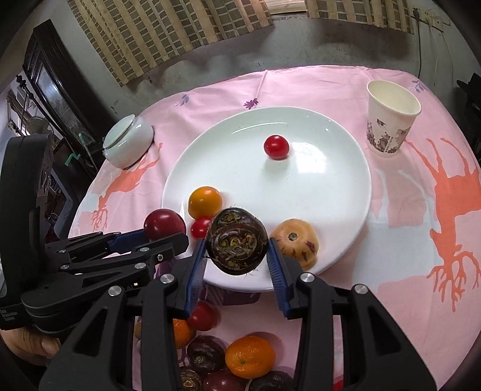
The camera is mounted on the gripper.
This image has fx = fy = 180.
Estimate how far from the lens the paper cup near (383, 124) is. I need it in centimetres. Maybe 14.7 centimetres.
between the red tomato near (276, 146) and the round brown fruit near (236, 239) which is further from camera The red tomato is further away.
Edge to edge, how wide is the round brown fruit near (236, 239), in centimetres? Best guess: 4.0 centimetres.
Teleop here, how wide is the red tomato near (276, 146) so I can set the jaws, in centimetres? roughly 3.3 centimetres
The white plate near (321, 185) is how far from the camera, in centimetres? 19.8 centimetres or so.
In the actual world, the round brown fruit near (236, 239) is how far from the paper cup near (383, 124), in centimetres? That's roughly 19.8 centimetres.
